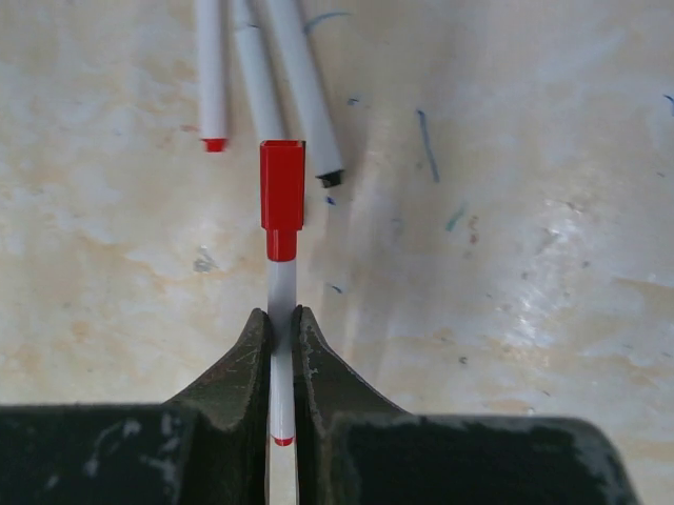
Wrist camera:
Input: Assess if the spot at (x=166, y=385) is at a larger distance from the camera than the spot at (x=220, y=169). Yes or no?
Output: Yes.
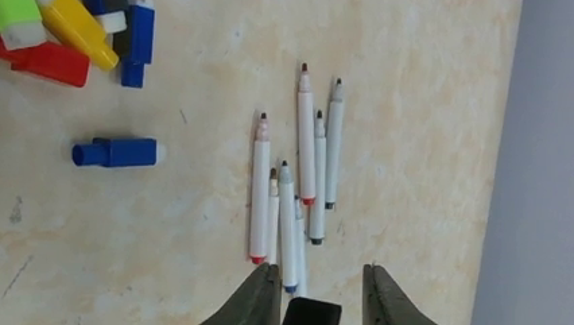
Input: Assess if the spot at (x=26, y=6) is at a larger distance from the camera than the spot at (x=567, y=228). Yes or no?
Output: No.
